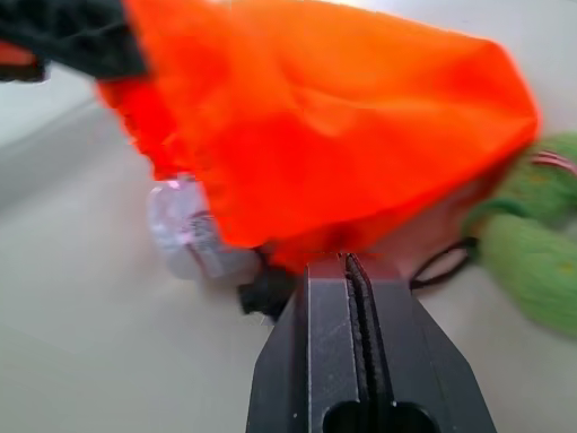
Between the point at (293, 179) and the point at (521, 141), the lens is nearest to the point at (293, 179).
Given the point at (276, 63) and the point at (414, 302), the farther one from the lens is the point at (276, 63).
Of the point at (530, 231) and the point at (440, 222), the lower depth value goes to the point at (530, 231).
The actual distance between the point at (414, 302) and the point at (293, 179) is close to 6 cm.
